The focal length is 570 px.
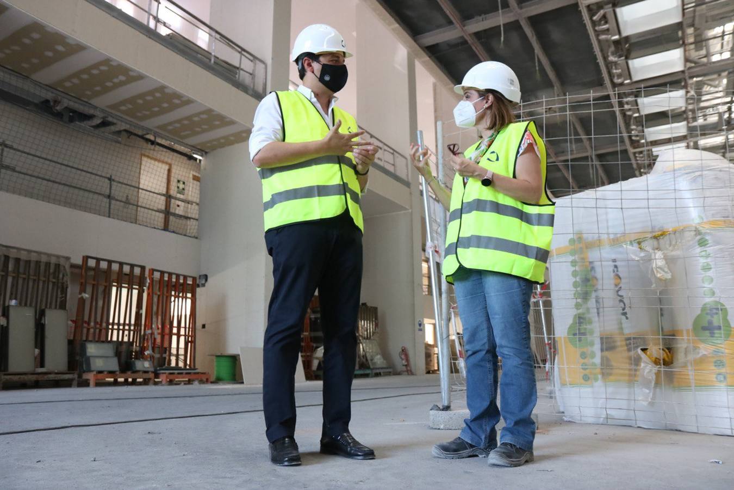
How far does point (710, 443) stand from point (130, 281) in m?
8.28

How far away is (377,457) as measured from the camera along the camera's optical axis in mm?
1901

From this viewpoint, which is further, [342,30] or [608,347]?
[342,30]

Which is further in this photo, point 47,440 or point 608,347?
point 608,347

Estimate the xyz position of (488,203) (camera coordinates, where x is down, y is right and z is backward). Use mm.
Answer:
(-146, 432, -2035)

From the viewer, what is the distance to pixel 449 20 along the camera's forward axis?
1164 cm

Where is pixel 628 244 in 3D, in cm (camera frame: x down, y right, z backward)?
(0, 143, -313)

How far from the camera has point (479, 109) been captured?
2191 mm

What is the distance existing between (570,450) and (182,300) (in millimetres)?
8532

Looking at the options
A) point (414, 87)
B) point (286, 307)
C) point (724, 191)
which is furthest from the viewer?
point (414, 87)

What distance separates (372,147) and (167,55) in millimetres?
6966

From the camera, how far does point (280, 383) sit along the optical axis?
187cm

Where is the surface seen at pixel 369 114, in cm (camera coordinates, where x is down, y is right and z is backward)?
(-323, 6, -1421)

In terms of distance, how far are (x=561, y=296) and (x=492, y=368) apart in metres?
1.31

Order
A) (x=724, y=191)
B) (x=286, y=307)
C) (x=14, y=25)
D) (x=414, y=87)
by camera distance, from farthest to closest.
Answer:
(x=414, y=87)
(x=14, y=25)
(x=724, y=191)
(x=286, y=307)

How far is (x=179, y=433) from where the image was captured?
2.42 meters

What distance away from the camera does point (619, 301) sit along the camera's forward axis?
3.08 meters

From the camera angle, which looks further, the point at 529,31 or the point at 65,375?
the point at 529,31

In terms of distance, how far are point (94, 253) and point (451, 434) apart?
7.73 meters

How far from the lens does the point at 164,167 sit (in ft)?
37.2

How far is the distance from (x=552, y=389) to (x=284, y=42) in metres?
8.01

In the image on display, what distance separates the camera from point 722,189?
288cm

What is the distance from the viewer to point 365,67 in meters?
14.1
